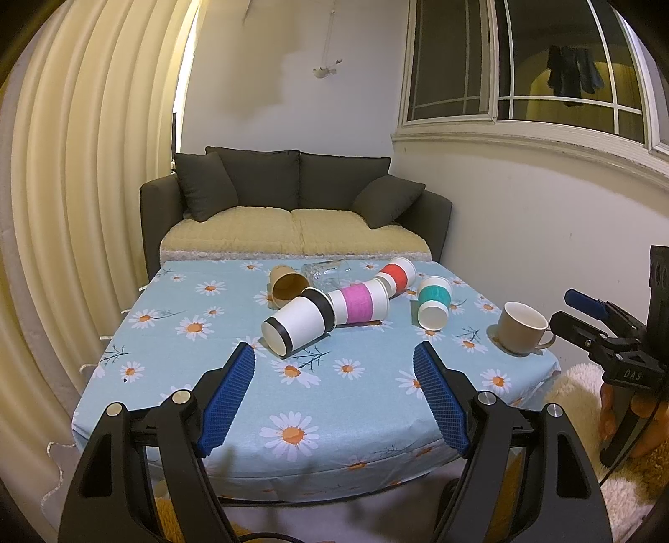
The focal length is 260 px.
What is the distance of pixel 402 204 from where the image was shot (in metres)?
1.162

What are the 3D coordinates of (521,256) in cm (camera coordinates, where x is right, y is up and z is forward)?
(64.9, 8.0, 73.3)

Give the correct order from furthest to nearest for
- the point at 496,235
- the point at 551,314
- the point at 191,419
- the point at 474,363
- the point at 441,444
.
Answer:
the point at 496,235 > the point at 551,314 > the point at 474,363 > the point at 441,444 > the point at 191,419

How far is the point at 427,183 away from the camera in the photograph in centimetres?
124.3

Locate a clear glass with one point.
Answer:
(328, 271)

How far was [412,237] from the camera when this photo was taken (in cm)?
112.2

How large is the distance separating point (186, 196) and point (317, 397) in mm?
1022

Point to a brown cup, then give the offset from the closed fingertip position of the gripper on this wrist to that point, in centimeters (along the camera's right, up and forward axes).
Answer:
(287, 284), offset (-8.6, 2.6, 32.1)

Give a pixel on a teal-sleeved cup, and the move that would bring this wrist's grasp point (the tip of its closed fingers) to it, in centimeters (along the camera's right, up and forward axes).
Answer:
(434,302), offset (17.0, -0.5, 29.5)

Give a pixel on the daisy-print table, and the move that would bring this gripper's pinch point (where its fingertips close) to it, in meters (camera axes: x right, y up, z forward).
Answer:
(175, 367), offset (-0.214, -0.083, 0.151)

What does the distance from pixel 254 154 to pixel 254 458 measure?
1.409m

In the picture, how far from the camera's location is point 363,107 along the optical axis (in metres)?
1.388

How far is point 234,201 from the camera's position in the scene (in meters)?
1.193

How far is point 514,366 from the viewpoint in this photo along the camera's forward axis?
1.144 ft

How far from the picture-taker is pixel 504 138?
71.2 cm

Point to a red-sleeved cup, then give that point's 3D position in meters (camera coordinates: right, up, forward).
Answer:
[397,273], at (0.124, 0.012, 0.520)

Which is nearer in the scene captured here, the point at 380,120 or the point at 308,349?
the point at 308,349

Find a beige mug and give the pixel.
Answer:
(523, 330)

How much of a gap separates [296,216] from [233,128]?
0.735m

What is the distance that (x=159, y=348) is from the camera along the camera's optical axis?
0.305 meters

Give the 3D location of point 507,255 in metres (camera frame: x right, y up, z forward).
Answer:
(0.628, 0.090, 0.793)

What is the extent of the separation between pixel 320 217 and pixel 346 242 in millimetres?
285

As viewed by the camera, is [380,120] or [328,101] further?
[380,120]
